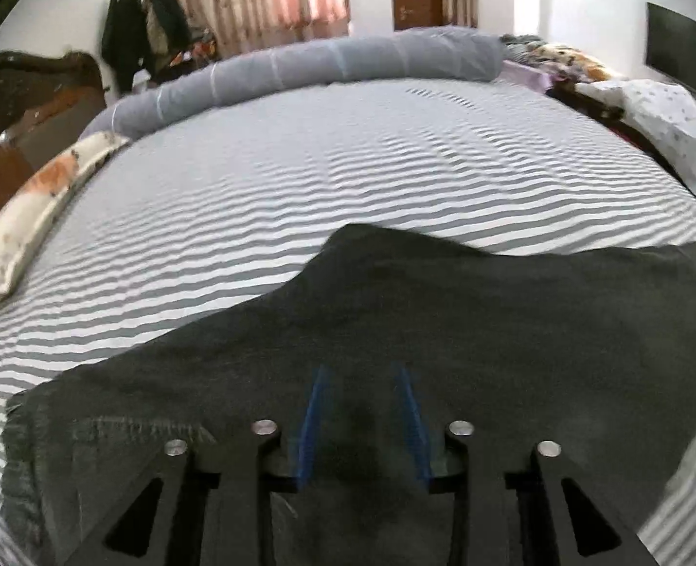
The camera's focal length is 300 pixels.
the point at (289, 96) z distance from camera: 696 mm
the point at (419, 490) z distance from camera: 107 mm
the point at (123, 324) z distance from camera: 198 mm
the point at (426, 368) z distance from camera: 153 mm
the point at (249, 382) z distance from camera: 153 mm
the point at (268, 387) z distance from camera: 150 mm
